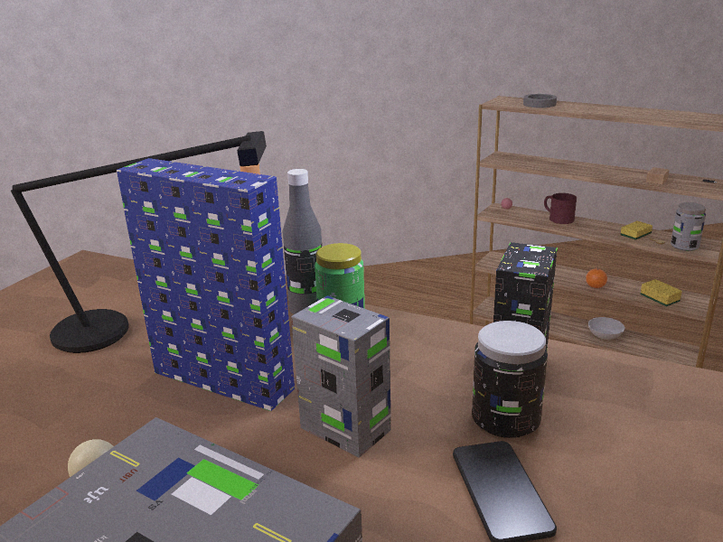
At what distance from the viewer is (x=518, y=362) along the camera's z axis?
765 mm

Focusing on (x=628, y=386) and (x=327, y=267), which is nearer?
(x=628, y=386)

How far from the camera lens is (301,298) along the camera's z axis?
1.085 m

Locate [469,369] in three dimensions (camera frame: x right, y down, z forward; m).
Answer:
(0.149, 0.136, 0.948)

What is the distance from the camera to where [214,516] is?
64.0 cm

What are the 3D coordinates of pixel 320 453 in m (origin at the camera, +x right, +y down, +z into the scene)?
(-0.048, 0.212, 0.799)

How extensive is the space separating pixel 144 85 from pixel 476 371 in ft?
8.100

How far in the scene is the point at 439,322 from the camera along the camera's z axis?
1066mm

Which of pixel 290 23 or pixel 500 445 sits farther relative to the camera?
pixel 290 23

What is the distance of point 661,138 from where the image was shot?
349.7 centimetres

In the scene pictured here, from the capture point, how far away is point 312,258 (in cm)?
106.0

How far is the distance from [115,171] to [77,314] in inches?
9.61

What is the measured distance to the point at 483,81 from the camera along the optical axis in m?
3.167

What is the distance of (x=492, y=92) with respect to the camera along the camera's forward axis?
319.9 centimetres

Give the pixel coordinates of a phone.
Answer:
[503, 493]

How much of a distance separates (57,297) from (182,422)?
467mm

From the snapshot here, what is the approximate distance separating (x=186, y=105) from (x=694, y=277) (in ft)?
7.982

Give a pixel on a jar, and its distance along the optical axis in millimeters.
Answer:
[509,378], 771 millimeters
